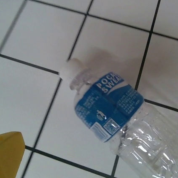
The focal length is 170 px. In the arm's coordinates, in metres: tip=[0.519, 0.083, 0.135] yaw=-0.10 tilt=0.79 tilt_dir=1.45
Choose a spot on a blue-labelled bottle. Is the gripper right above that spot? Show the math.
Blue-labelled bottle: at (109, 110)
Going straight down, the gripper lands at: (102, 138)
Error right in the picture ≈ 0.007 m
Error up in the picture ≈ 0.024 m
Picture right, in the arm's axes = (cos(yaw), sin(yaw)) = (cos(-0.10), sin(-0.10)) = (0.995, -0.100)
Picture up, in the arm's axes = (-sin(yaw), cos(yaw)) = (0.100, 0.995)
Move = error right × picture right + error up × picture up = 0.007 × (0.995, -0.100) + 0.024 × (0.100, 0.995) = (0.009, 0.023) m
Target = tip + move = (0.519, 0.083) + (0.009, 0.023) = (0.528, 0.106) m
Distance to move = √(0.009² + 0.023²) = 0.025 m
Lined up (within 0.02 m)? 0.025 ≥ 0.02, so no
